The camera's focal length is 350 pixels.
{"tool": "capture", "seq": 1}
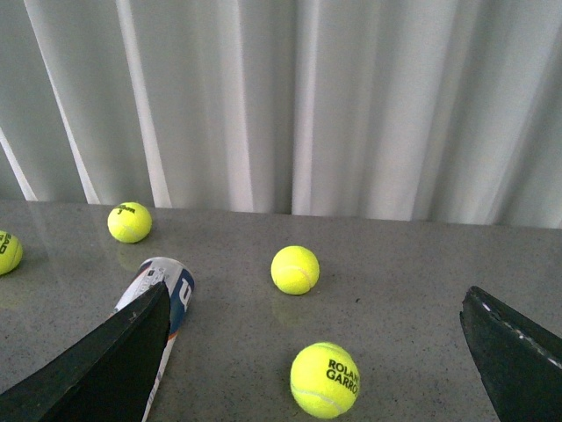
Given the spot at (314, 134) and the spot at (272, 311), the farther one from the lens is the spot at (314, 134).
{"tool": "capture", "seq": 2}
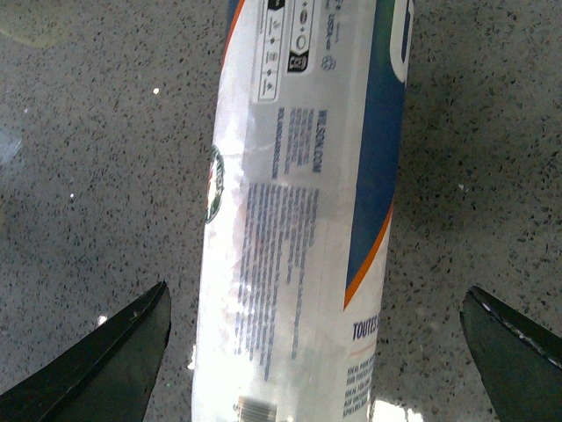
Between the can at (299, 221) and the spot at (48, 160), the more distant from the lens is the spot at (48, 160).
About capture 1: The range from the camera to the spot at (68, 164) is 0.71 meters.
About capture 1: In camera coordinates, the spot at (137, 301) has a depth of 0.09 meters.
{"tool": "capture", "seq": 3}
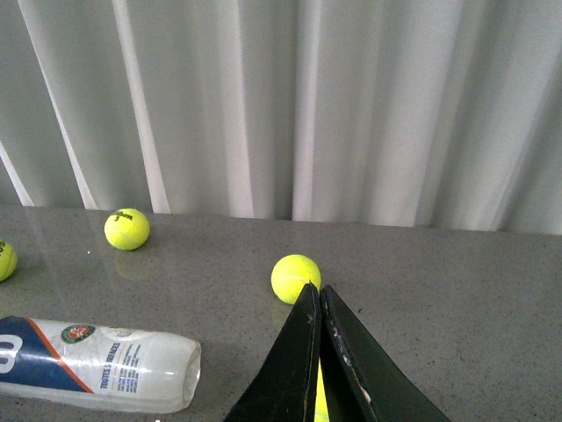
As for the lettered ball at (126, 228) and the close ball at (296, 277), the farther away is the lettered ball.
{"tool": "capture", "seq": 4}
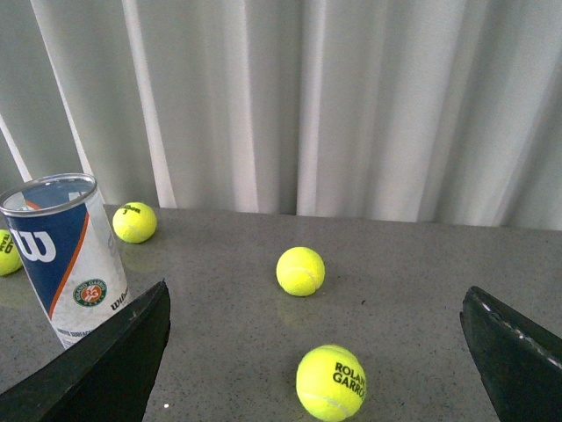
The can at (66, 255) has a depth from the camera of 0.29 meters.
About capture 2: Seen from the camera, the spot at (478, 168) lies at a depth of 0.16 meters.
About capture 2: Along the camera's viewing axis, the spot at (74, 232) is 0.24 meters out.
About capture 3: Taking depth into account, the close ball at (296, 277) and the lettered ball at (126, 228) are 0.29 meters apart.
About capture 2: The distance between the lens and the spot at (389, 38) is 0.11 meters.
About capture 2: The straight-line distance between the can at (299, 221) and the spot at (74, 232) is 0.20 meters.
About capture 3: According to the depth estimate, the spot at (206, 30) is 0.53 meters from the camera.
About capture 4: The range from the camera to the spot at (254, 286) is 0.51 meters.
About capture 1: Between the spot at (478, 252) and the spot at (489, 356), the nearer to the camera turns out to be the spot at (489, 356).
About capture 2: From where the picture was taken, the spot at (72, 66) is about 0.24 meters away.
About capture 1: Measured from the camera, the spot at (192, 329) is 0.44 meters away.
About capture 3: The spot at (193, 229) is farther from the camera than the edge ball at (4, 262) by 0.15 meters.
